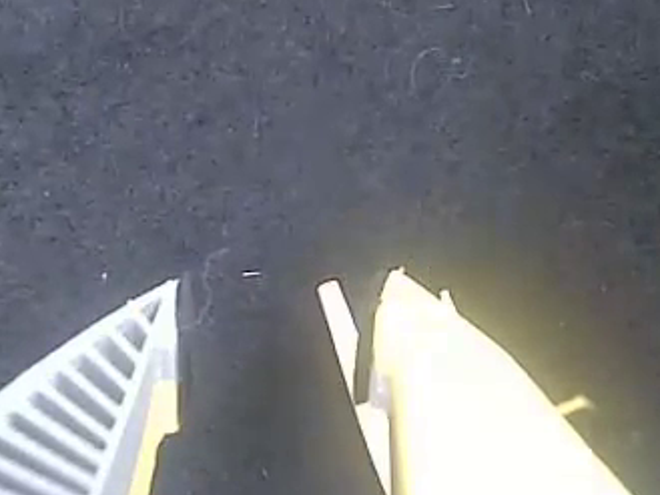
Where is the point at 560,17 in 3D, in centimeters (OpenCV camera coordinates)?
(3.9, -3.9, 15.5)

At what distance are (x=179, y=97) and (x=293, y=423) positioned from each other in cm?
6.5

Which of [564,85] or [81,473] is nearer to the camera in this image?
[81,473]

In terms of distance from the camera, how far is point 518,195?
0.539ft

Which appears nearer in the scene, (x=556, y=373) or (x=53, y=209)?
(x=53, y=209)

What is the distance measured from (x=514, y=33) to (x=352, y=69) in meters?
0.028

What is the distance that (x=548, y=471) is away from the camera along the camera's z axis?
94mm

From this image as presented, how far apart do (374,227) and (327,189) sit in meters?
0.011

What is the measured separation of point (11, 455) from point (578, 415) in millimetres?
119

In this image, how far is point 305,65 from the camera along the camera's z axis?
15.1 centimetres

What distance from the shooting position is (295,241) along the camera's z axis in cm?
16.1

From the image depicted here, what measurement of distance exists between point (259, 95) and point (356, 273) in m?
0.037

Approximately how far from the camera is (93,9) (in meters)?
0.143

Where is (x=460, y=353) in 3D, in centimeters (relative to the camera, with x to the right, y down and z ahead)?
(1.6, 1.3, 11.8)

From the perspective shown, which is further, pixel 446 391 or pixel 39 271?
pixel 39 271

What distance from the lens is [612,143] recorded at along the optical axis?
164 millimetres

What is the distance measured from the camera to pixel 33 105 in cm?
14.6

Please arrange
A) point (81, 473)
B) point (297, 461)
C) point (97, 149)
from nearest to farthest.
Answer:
point (81, 473) < point (97, 149) < point (297, 461)

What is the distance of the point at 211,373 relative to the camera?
0.166 m

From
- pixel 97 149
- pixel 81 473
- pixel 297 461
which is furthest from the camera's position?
pixel 297 461

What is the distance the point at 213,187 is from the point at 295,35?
0.029 m

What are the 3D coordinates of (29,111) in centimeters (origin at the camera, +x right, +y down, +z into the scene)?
(-4.9, -2.2, 14.7)

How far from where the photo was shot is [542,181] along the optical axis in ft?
0.538
